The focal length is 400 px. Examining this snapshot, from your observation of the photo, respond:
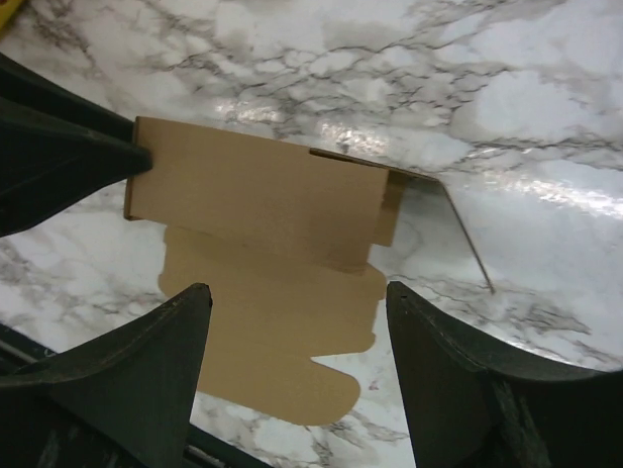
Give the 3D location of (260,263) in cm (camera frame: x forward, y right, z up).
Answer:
(32.3, -4.2, -2.4)

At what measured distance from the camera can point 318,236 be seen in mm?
202

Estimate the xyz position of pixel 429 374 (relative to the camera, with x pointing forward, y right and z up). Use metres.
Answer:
(0.093, 0.028, -0.033)

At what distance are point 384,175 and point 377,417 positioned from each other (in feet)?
0.687

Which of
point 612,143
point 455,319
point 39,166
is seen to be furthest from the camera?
point 612,143

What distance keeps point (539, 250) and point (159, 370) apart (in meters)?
0.254

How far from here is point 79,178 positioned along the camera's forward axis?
20.2cm

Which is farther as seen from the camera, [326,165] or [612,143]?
[612,143]

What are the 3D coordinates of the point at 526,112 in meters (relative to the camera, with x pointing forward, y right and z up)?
(0.258, 0.141, 0.079)

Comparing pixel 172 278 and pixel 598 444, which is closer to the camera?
pixel 598 444

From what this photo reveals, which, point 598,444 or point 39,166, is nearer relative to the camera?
point 598,444

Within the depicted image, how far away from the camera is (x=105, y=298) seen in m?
0.373

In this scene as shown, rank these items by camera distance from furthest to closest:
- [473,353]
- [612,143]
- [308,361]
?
[308,361] → [612,143] → [473,353]

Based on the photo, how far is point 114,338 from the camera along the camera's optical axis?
94 mm

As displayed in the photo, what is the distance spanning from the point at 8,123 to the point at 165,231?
19.0 cm

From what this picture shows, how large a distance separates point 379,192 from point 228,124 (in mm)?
174

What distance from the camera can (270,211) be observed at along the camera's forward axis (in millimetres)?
208

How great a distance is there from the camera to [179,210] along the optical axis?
0.224m

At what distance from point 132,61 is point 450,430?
0.367 metres

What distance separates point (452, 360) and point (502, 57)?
0.818 feet

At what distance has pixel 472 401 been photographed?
0.068 meters

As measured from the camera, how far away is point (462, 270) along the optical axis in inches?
11.00

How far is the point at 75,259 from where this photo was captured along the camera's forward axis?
37.8cm
